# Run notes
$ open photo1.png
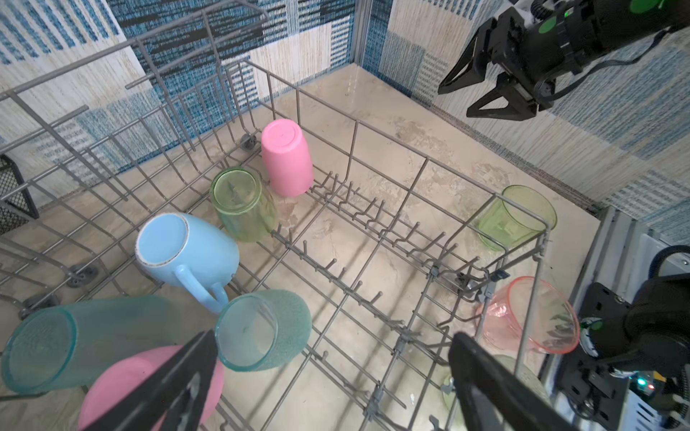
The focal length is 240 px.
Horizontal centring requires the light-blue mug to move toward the right.
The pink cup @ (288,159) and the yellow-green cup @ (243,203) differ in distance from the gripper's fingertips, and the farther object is the pink cup.
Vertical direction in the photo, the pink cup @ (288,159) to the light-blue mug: down.
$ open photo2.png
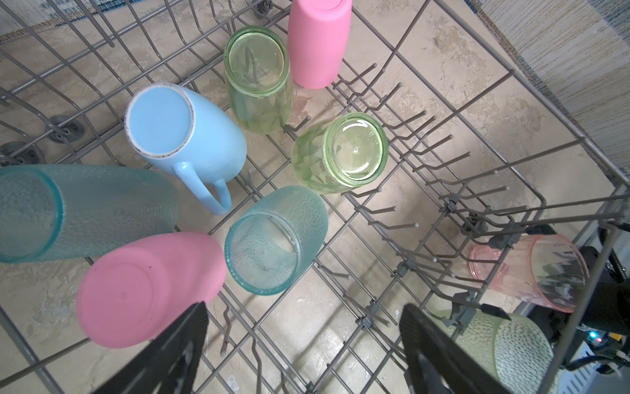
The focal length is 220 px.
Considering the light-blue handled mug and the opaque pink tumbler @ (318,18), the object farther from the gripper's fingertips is the opaque pink tumbler.
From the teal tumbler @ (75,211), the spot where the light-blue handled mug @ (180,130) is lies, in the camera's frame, 0.055 m right, 0.058 m up and 0.028 m forward.
